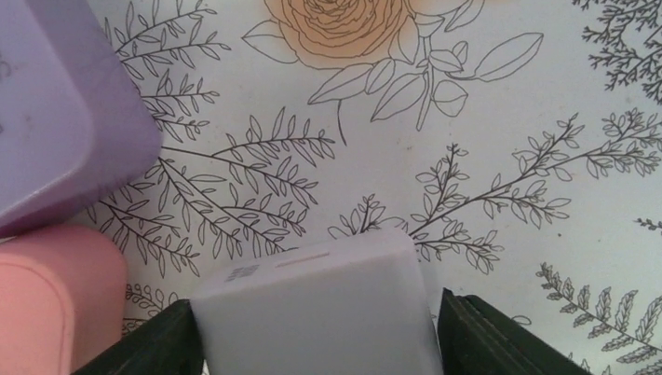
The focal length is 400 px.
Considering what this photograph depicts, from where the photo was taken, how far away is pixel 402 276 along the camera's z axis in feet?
0.27

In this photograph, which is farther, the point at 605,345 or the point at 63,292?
the point at 605,345

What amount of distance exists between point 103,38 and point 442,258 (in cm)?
10.8

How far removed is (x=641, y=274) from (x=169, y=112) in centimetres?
13.4

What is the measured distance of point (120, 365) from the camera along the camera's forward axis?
67mm

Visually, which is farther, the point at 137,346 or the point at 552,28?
the point at 552,28

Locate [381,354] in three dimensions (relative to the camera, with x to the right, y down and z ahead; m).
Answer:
(0.010, 0.035, 0.084)

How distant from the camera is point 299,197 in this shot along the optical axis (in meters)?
0.11

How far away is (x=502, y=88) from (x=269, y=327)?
8.3 cm

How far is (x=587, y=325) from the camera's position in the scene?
109 mm

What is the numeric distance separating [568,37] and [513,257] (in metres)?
0.06

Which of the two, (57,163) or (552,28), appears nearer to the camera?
(57,163)

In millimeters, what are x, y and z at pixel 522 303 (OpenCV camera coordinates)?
(52, 31, 109)

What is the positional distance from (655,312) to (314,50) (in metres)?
0.12

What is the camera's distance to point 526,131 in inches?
4.19

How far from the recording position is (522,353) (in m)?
0.07

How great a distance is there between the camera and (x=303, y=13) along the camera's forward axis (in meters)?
0.10

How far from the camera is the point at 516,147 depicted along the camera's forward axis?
0.11m

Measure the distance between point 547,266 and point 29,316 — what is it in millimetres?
122

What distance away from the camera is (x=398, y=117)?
0.350 feet

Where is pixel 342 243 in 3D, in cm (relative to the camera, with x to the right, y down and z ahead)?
(0.3, 1.4, 10.3)
